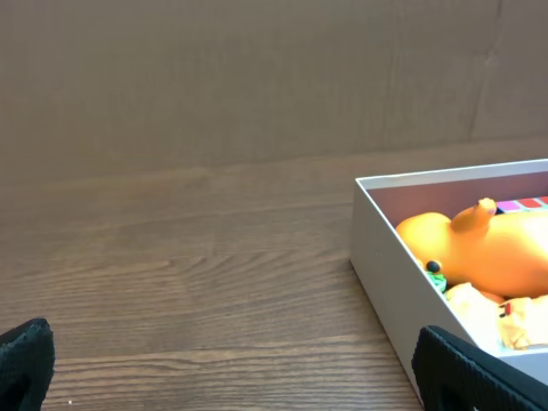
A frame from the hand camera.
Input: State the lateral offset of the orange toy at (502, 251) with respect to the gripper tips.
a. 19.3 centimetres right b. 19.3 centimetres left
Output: a
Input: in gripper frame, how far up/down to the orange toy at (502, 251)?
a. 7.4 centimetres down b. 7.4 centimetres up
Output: a
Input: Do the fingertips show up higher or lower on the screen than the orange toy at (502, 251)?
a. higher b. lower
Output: b
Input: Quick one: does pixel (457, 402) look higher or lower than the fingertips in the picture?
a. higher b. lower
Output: b
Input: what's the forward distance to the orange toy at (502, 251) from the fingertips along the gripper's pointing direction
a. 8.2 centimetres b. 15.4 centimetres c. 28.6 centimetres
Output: b
